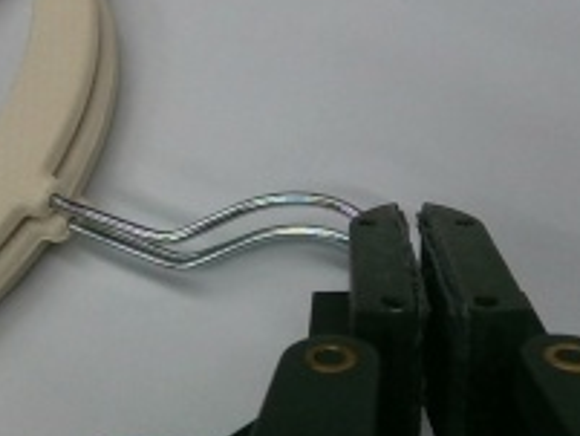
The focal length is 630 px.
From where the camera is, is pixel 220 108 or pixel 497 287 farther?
pixel 220 108

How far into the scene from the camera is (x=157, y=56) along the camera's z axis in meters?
0.159

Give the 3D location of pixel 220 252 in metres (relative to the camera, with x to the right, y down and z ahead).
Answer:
(-0.013, 0.007, 0.128)

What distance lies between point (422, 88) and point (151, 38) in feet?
0.232

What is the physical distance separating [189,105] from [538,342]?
0.343 feet

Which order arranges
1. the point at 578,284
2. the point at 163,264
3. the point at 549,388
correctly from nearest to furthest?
the point at 549,388 < the point at 578,284 < the point at 163,264

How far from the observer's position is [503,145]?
126 mm

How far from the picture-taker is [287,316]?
0.120 m

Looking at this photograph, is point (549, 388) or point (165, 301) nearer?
point (549, 388)

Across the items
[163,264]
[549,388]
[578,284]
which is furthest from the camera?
[163,264]

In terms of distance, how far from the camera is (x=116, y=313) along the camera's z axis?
0.128 m

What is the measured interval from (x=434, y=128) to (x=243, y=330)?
5.8 cm

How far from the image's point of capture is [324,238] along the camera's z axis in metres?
0.124

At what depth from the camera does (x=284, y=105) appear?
0.144 metres

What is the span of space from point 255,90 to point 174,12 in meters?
0.036

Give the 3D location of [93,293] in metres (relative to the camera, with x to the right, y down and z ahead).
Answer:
(-0.039, 0.015, 0.131)

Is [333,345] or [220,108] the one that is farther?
[220,108]

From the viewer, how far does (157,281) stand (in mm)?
129

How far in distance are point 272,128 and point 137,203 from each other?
1.32 inches

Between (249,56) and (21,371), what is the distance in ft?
0.277

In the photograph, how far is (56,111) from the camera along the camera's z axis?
142 mm

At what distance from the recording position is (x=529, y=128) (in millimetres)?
127

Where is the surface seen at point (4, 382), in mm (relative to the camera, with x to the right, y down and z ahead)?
(-54, 32, 126)
